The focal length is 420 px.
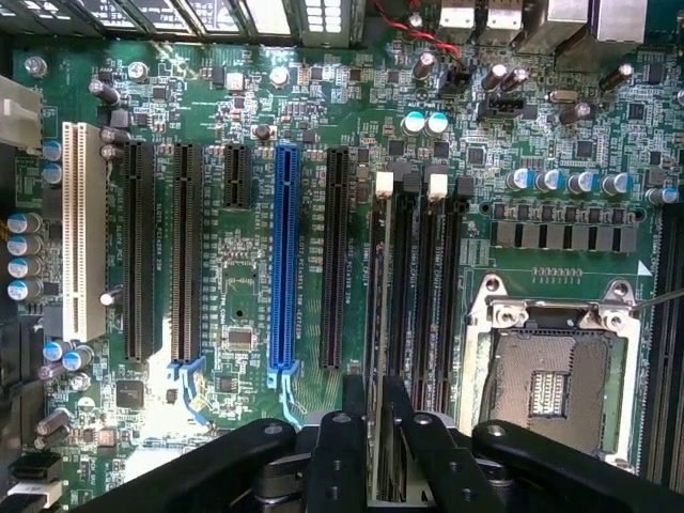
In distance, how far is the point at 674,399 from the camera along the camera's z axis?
0.183 m

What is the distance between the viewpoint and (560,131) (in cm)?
17.5

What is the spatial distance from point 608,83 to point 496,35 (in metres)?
0.051

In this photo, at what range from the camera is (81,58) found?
6.74 inches

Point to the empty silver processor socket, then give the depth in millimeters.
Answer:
(550, 370), 180 millimeters

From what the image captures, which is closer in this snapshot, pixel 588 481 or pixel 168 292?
pixel 588 481

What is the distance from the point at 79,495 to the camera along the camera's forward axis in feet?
0.606

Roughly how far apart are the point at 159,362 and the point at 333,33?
153 millimetres

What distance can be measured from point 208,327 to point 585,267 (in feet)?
0.535

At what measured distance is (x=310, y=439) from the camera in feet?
0.342

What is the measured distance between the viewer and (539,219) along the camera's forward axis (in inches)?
6.97

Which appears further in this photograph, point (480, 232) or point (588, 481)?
point (480, 232)

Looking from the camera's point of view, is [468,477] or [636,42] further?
[636,42]

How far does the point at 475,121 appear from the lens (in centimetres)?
17.4

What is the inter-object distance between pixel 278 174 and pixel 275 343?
68mm

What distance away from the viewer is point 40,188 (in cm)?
17.4

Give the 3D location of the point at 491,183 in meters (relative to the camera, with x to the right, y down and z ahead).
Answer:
(0.063, -0.033, 0.176)

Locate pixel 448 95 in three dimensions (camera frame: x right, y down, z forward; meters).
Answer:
(0.044, -0.069, 0.174)
